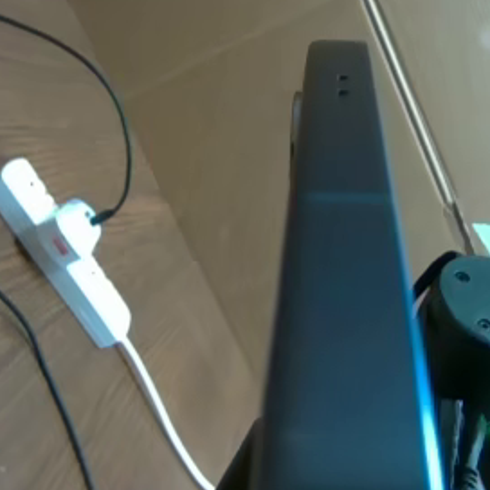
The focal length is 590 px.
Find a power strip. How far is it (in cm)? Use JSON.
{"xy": [51, 227], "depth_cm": 53.2}
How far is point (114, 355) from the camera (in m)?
0.625
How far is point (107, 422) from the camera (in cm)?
56.0
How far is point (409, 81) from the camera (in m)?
0.937
